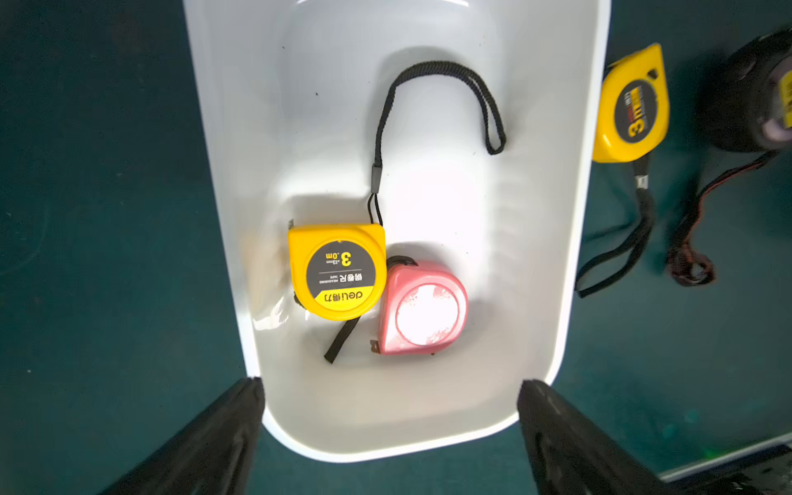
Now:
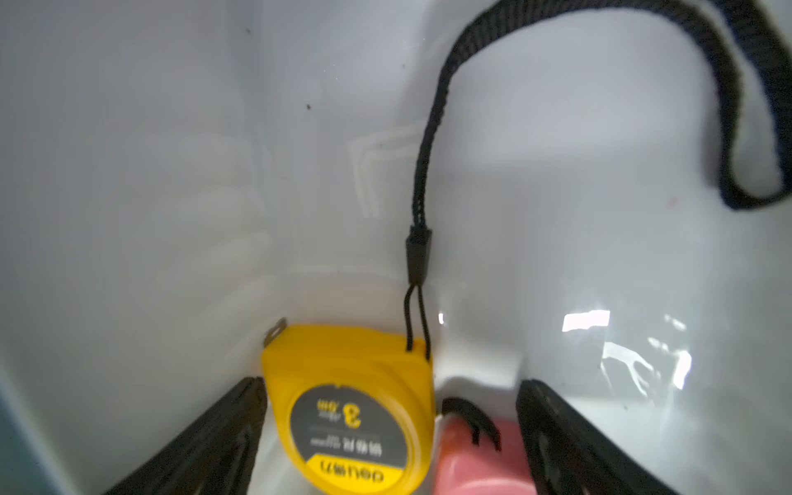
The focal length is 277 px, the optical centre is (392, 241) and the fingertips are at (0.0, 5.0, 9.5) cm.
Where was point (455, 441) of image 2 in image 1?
[396, 266]
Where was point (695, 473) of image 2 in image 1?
[493, 272]
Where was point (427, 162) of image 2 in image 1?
[383, 128]
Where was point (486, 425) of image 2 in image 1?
[409, 260]
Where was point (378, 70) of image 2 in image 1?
[356, 81]
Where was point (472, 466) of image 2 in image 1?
[407, 274]
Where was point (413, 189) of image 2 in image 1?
[375, 141]
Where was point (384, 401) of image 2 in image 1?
[365, 246]
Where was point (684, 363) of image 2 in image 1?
[484, 224]
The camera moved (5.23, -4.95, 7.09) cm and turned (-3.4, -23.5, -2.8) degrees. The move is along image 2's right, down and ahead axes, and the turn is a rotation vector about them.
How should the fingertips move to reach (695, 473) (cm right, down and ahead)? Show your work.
In image 1: (493, 272)
Lens distortion: small
Without the rotation = (493, 272) rotated by (3.4, 23.5, 2.8) degrees = (652, 271)
Shift in y = 271 - 473 = -202 px
Pixels from centre = 271 - 241 = 30 px
Depth = (focal length * move down - pixels from centre * move ahead) / shift = (277 * (-4.95) - 30 * 7.09) / (-202) = (-1371.15 - 212.7) / (-202) = -1583.85 / (-202) = 7.8 cm
Right of the camera ≈ 8.6 cm
Down from the camera ≈ 6.2 cm
Offset = (right, down, depth) - fingertips = (8.6, 6.2, 7.8) - (0.0, 5.0, 9.5) = (8.6, 1.2, -1.7) cm
If I closed now, would that point be between the fingertips? no
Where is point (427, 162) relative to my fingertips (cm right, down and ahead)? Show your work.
In image 1: (383, 128)
Lens distortion: small
Without the rotation = (383, 128) rotated by (3.4, 23.5, 2.8) degrees = (510, 101)
Shift in x = 510 - 427 = 83 px
Pixels from centre = 510 - 392 = 118 px
Depth = (focal length * move right - pixels from centre * move ahead) / shift = (277 * 5.23 - 118 * 7.09) / 83 = (1448.71 - 836.62) / 83 = 612.09 / 83 = 7.4 cm
Right of the camera = (x - centre x) * depth / focal length = (427 - 392) * 7.4 / 277 = 0.9 cm
Down from the camera = (y - centre y) * depth / focal length = (162 - 241) * 7.4 / 277 = -2.1 cm
Offset = (right, down, depth) - fingertips = (0.9, -2.1, 7.4) - (0.0, 5.0, 9.5) = (0.9, -7.1, -2.1) cm
If I closed now, would that point be between the fingertips? no
